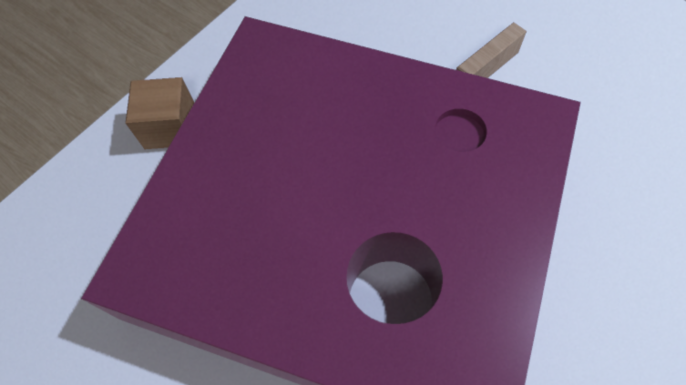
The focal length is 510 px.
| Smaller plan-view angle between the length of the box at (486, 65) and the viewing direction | 52° |
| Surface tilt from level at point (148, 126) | 89° |
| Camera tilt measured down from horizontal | 62° |
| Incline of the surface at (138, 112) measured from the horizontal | 0° |
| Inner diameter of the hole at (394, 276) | 4.2 centimetres |
